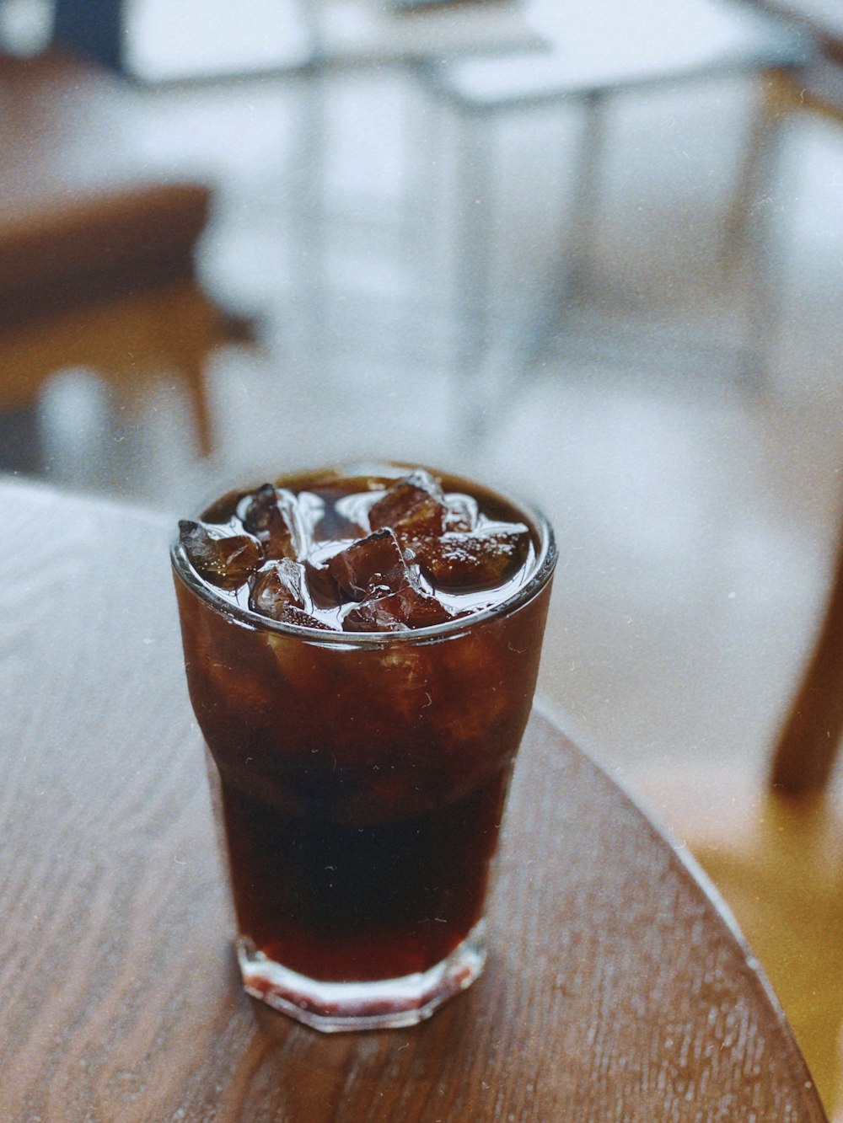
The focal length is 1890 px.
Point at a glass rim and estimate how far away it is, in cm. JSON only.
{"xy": [383, 637], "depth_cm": 42.1}
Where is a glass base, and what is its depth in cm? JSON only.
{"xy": [362, 995], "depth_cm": 48.6}
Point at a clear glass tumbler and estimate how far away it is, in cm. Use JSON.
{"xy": [361, 793], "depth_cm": 45.1}
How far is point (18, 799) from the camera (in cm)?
53.4
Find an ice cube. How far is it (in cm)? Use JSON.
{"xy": [474, 556], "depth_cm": 46.6}
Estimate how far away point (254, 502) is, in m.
0.480
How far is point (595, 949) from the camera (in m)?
0.502
